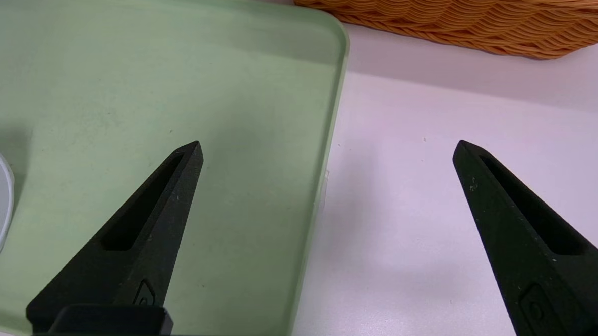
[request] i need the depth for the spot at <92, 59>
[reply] 26.2 cm.
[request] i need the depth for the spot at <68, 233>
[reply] 21.9 cm.
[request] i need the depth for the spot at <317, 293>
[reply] 20.6 cm.
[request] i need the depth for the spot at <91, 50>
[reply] 26.5 cm.
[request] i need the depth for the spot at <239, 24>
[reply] 26.9 cm.
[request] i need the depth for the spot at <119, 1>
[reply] 27.9 cm.
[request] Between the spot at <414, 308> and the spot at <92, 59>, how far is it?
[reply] 30.3 cm.
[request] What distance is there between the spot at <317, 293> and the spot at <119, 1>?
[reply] 28.8 cm.
